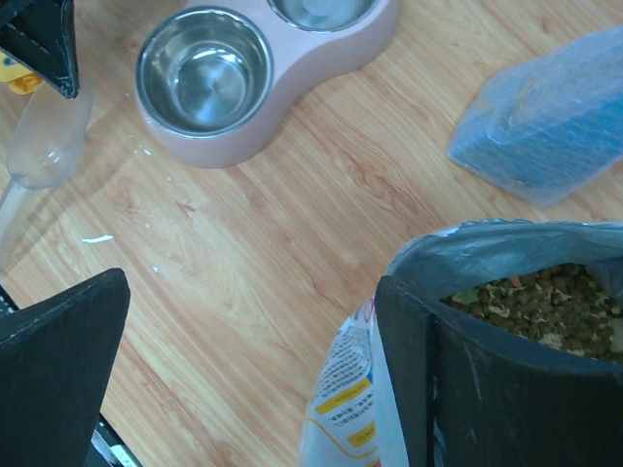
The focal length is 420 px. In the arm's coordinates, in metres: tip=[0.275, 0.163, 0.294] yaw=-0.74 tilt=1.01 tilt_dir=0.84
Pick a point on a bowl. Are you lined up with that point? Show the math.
Bowl: at (205, 62)
Where the gripper would land if lowered vertically: (271, 286)
Gap right in the picture ≈ -0.067 m
Gap up in the picture ≈ 0.234 m
Picture right, in the arm's axes = (cos(yaw), sin(yaw)) = (cos(-0.74), sin(-0.74)) = (0.738, -0.674)
Picture up, in the arm's axes = (-sin(yaw), cos(yaw)) = (0.674, 0.738)
Move = gap right × picture right + gap up × picture up = -0.067 × (0.738, -0.674) + 0.234 × (0.674, 0.738) = (0.108, 0.218) m
New position = tip + move = (0.275, 0.163) + (0.108, 0.218) = (0.383, 0.381) m
Length of the move = √(0.108² + 0.218²) = 0.243 m
Lined up (within 0.02 m)? 0.243 ≥ 0.02, so no
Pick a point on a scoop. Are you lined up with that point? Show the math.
Scoop: at (48, 136)
Where the gripper would land if lowered vertically: (271, 286)
Gap right in the picture ≈ -0.216 m
Gap up in the picture ≈ 0.146 m
Picture right, in the arm's axes = (cos(yaw), sin(yaw)) = (cos(-0.74), sin(-0.74)) = (0.738, -0.674)
Picture up, in the arm's axes = (-sin(yaw), cos(yaw)) = (0.674, 0.738)
Move = gap right × picture right + gap up × picture up = -0.216 × (0.738, -0.674) + 0.146 × (0.674, 0.738) = (-0.061, 0.253) m
New position = tip + move = (0.275, 0.163) + (-0.061, 0.253) = (0.214, 0.416) m
Length of the move = √((-0.061)² + 0.253²) = 0.260 m
Lined up (within 0.02 m)? 0.260 ≥ 0.02, so no
